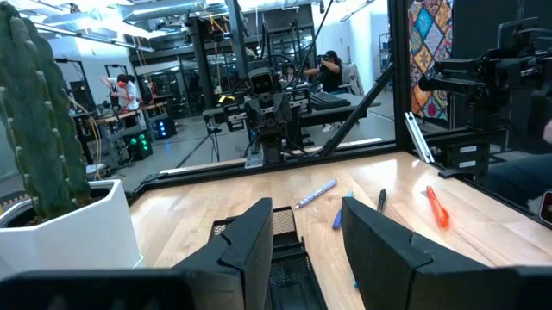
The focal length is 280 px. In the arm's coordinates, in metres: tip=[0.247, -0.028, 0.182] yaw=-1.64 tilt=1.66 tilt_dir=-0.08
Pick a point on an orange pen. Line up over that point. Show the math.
Orange pen: at (440, 211)
Spot straight below the gripper: below the image
Offset right in the image ≈ 0.218 m
Offset up in the image ≈ 0.299 m
Image right, in the arm's axes = (cos(yaw), sin(yaw)) = (cos(-1.64), sin(-1.64)) = (-0.069, -0.998)
Image up, in the arm's axes = (-sin(yaw), cos(yaw)) = (0.998, -0.069)
Move = offset right × image right + offset up × image up = 0.218 × (-0.069, -0.998) + 0.299 × (0.998, -0.069) = (0.283, -0.238) m
Goal = tip + move = (0.247, -0.028) + (0.283, -0.238) = (0.530, -0.266) m
Length of the move = √(0.283² + (-0.238)²) = 0.370 m
Lined up already (within 0.02 m)? 0.370 ≥ 0.02, so no
